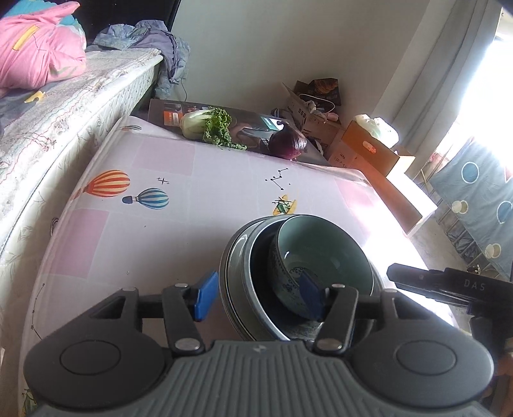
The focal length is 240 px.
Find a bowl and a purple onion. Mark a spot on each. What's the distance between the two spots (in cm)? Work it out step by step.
Bowl: pixel (307, 242), depth ≈ 24.9 cm
Purple onion: pixel (287, 144), depth ≈ 57.5 cm
Difference in the image plane ≈ 21.2 cm
Depth difference = 57.5 − 24.9 = 32.6 cm
Total distance = √(difference in the image plane² + depth difference²) = √(21.2² + 32.6²) = 38.9 cm
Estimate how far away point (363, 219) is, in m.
0.457
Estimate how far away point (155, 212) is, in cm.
28.1
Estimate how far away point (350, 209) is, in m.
0.466
